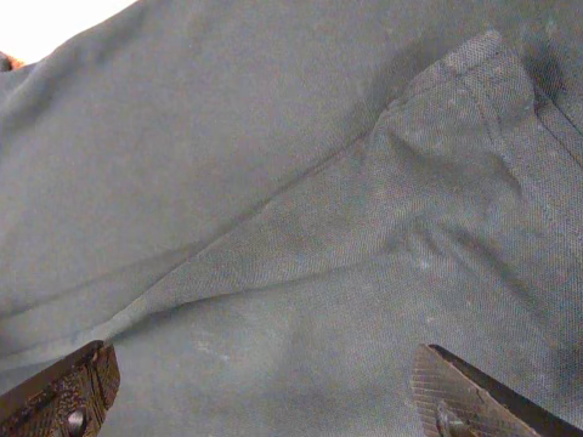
Which of these is closer to the viewer: point (424,356) or point (431,324)? Answer: Point (424,356) is nearer the lens.
Is point (344,342) nearer than 10 centimetres to the camera or not? Answer: no
Would you say point (511,147) is behind point (126,37), depth-wise, from the camera's view? Answer: no
